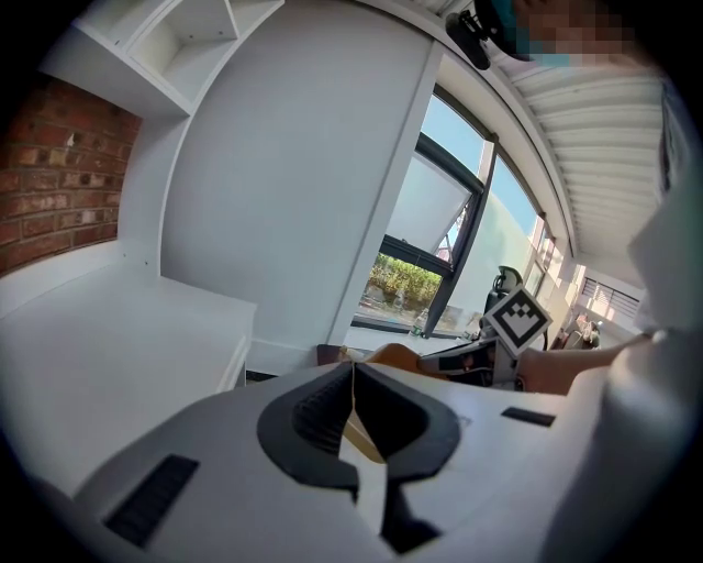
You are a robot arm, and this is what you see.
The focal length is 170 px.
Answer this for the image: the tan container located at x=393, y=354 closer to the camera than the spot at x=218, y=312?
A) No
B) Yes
B) Yes
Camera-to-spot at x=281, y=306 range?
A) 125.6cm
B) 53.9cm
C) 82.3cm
C) 82.3cm
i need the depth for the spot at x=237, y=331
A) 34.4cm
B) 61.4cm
A) 34.4cm
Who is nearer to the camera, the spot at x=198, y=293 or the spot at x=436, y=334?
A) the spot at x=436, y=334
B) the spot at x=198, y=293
B) the spot at x=198, y=293
